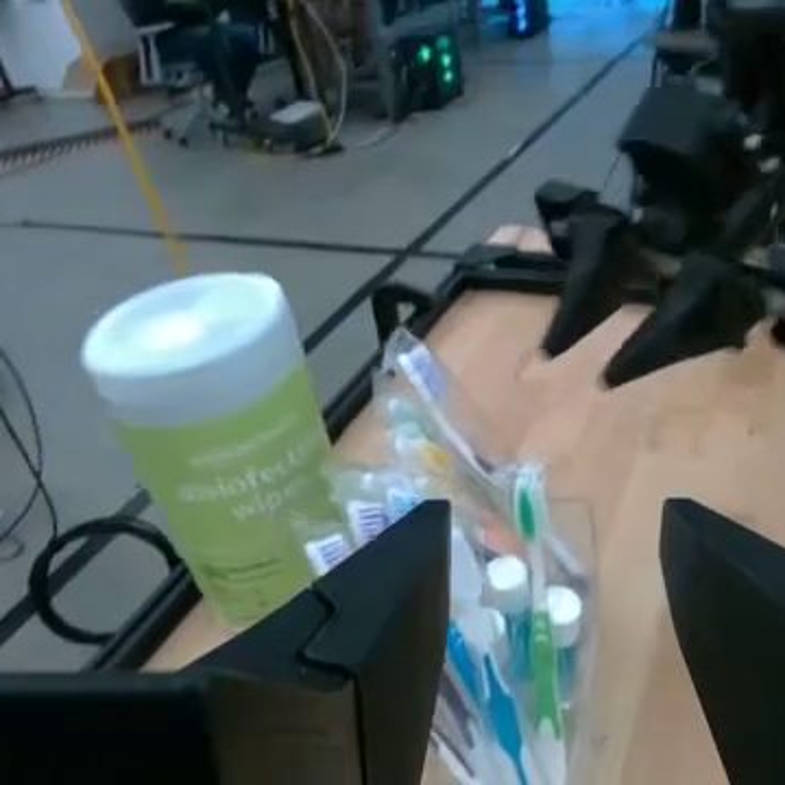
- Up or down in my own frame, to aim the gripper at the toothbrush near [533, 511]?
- Move the gripper down.
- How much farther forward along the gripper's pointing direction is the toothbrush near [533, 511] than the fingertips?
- Roughly 6.2 in ahead of the tips.
